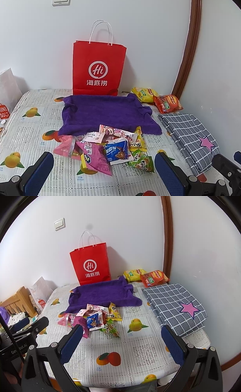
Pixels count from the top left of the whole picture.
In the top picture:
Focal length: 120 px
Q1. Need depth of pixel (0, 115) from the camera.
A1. I'd say 416 mm.

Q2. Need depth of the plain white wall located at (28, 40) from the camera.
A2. I'd say 442 mm.

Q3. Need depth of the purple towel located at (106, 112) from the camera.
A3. I'd say 517 mm.

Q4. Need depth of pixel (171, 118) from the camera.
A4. I'd say 549 mm.

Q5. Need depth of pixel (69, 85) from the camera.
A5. I'd say 643 mm.

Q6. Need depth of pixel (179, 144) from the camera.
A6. I'd say 421 mm.

